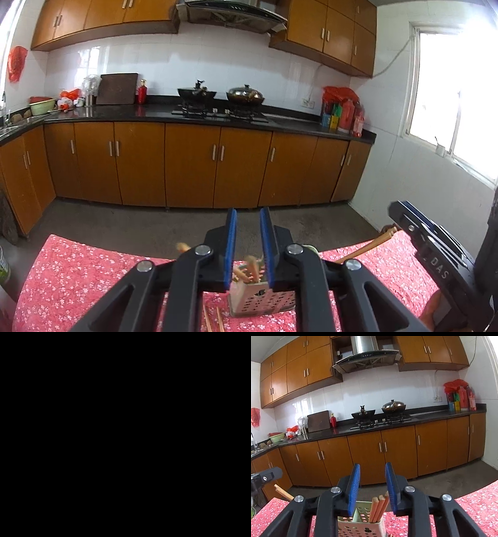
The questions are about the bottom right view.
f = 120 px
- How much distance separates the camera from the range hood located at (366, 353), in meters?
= 1.21
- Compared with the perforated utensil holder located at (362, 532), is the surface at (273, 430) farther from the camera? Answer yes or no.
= yes
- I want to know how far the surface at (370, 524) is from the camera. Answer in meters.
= 0.19
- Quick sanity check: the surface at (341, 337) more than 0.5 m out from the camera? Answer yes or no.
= yes
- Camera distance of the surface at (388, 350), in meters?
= 1.19
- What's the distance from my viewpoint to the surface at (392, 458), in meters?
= 1.37
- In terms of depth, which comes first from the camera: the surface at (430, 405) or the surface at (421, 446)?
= surface at (421, 446)
